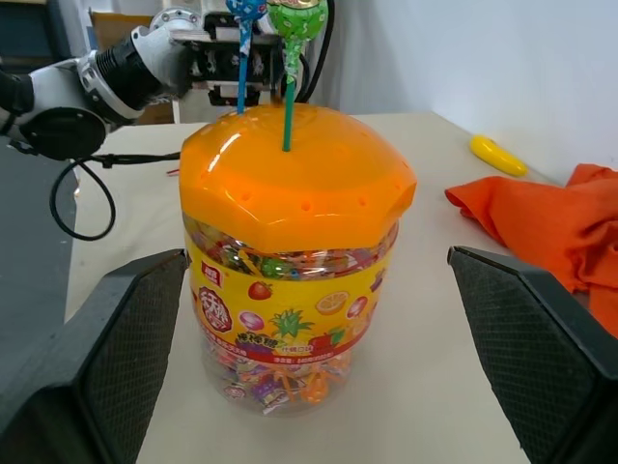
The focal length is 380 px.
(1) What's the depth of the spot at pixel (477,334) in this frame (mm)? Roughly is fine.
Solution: around 89 mm
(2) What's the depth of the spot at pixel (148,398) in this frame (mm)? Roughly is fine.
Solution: around 74 mm
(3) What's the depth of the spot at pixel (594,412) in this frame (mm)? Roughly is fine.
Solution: around 56 mm
